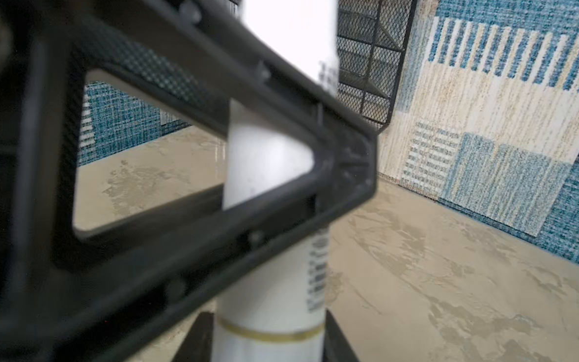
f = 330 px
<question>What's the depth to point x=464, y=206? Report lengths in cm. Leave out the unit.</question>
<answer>55.6</answer>
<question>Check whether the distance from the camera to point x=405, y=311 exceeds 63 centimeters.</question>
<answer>No</answer>
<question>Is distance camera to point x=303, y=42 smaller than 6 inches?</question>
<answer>Yes</answer>
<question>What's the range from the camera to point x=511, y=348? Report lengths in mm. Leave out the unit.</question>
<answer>351</answer>
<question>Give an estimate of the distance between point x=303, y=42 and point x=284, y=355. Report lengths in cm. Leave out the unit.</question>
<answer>6.0</answer>
